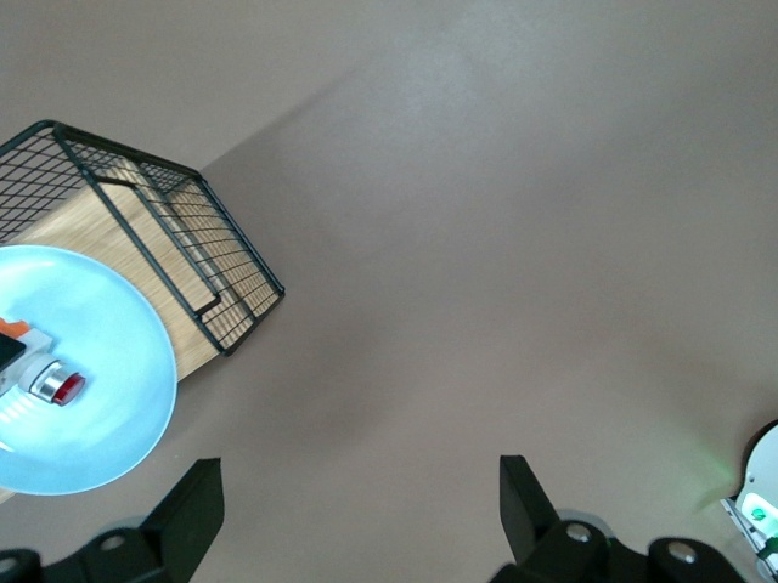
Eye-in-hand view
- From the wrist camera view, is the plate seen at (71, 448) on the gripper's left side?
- yes
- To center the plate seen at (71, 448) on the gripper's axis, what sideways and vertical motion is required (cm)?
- left: 23.0 cm; down: 7.9 cm
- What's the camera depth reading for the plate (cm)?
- about 35.2 cm
